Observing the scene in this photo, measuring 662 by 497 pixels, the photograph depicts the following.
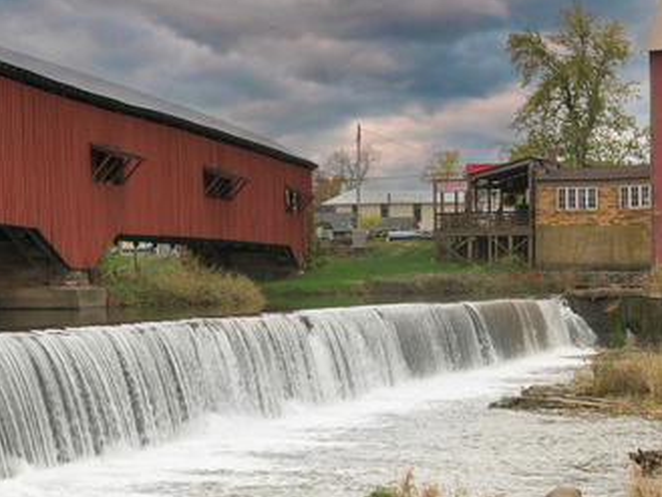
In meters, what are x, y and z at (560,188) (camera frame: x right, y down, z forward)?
(9.81, -2.58, 47.41)

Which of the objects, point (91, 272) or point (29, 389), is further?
point (91, 272)

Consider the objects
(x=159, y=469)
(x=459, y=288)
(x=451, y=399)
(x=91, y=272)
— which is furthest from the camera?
(x=459, y=288)

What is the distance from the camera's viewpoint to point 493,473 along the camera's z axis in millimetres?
12717

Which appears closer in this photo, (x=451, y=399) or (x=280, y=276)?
(x=451, y=399)

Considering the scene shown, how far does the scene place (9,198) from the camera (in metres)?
27.6

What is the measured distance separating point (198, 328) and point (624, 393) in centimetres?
734

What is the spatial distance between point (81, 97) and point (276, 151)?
558 inches

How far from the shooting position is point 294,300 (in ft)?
136

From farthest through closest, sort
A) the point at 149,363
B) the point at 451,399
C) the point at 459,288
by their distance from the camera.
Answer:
the point at 459,288
the point at 451,399
the point at 149,363

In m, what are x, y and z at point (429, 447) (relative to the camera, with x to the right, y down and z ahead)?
(1.33, 2.67, 15.04)

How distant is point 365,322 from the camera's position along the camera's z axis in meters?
23.4

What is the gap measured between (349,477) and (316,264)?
37388 mm

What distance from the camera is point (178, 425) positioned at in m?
16.7

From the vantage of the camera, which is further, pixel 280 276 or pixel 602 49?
pixel 602 49

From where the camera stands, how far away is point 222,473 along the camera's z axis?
533 inches

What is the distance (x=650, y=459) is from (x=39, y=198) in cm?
1994

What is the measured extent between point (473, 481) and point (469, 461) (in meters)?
1.48

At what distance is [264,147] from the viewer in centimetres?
4269

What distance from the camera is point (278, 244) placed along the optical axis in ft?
148

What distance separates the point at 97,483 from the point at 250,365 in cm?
632

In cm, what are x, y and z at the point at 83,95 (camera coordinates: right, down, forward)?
(-649, -406, 3066)

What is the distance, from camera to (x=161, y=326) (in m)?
18.2
